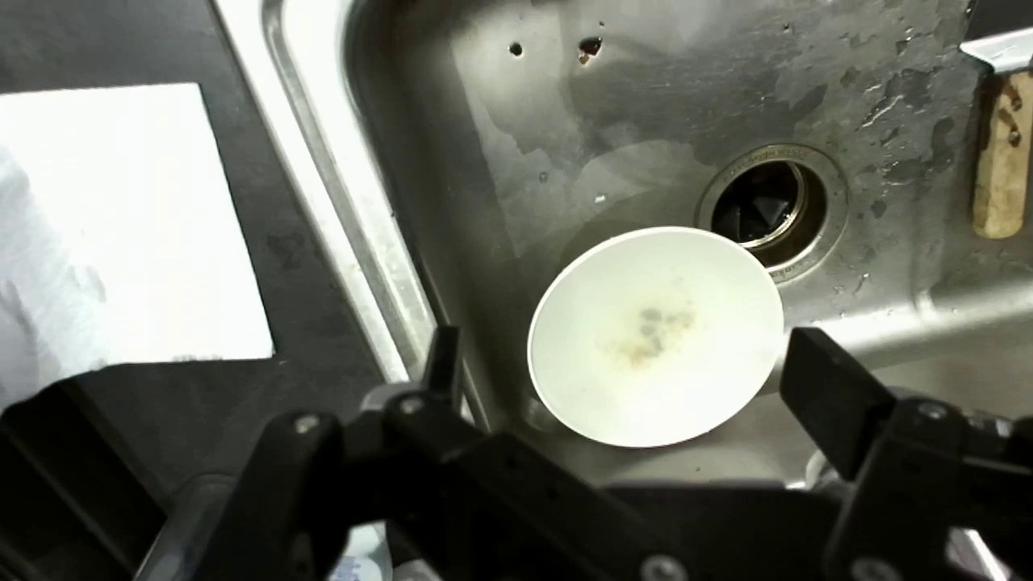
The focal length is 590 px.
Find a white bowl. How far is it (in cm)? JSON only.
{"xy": [654, 337], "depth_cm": 45.5}
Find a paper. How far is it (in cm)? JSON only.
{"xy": [131, 289], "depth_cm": 31.3}
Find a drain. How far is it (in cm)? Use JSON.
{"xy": [772, 204], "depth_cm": 49.1}
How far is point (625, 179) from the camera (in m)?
0.430
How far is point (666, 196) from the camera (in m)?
0.439
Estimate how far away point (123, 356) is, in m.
0.332
